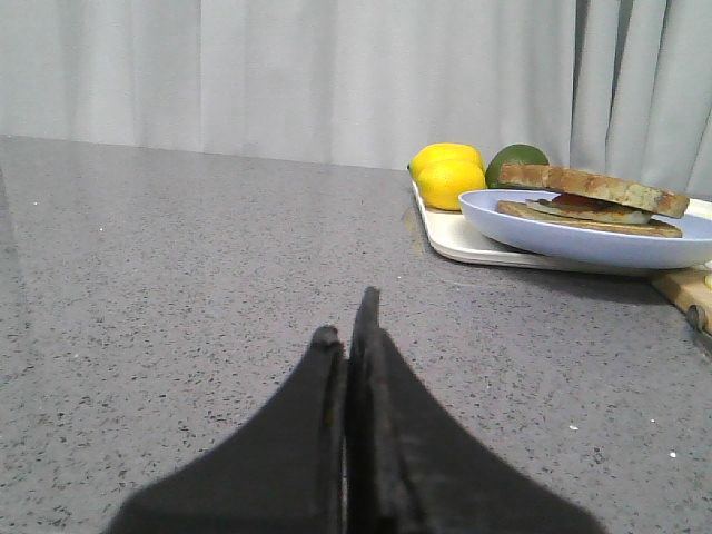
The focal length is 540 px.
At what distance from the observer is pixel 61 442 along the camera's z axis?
228mm

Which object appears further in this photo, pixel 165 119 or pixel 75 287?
pixel 165 119

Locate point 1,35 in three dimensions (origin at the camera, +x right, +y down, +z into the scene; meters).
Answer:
(-0.470, -0.274, 0.726)

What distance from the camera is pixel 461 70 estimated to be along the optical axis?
0.744m

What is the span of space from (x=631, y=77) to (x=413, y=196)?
0.359 m

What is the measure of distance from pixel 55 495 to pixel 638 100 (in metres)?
0.797

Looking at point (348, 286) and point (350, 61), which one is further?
point (350, 61)

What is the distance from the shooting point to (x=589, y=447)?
9.90 inches

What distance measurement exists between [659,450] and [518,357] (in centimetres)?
8.5

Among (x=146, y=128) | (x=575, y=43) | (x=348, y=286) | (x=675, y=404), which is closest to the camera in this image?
(x=675, y=404)

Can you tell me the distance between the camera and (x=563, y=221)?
1.483 ft

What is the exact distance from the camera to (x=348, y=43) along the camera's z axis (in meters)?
0.733

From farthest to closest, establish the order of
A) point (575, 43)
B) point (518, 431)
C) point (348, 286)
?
point (575, 43) → point (348, 286) → point (518, 431)

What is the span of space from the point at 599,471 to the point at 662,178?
0.681 metres

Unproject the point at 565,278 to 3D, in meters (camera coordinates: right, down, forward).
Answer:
(0.169, 0.029, 0.443)

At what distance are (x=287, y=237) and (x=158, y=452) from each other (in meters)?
0.271

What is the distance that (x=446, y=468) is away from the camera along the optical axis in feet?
0.224

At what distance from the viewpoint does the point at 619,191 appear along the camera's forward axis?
1.451 feet

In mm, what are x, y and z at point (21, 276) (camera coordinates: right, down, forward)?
(-226, 23, 371)

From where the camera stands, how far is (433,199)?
1.897 feet

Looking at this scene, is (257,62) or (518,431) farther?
(257,62)

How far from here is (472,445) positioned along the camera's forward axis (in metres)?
0.075

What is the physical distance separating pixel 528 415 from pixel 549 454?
0.026 m
